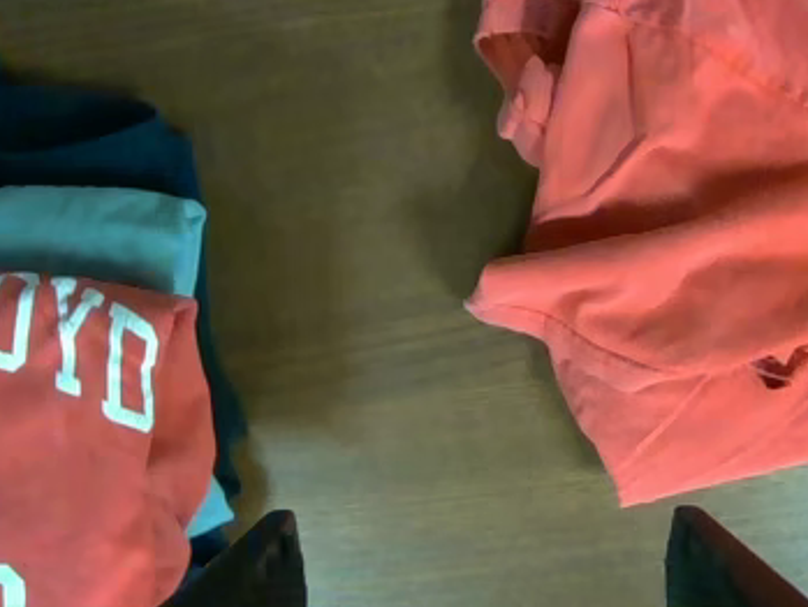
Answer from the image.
<question>Which vertical line of a 3x3 composition grid lies closer to the grey garment at pixel <114, 235>: right or left?</question>
<answer>Left</answer>
<question>Hit the grey garment at pixel <114, 235> from its right side, as seen in the image: would it move toward the picture's middle?</question>
<answer>No</answer>
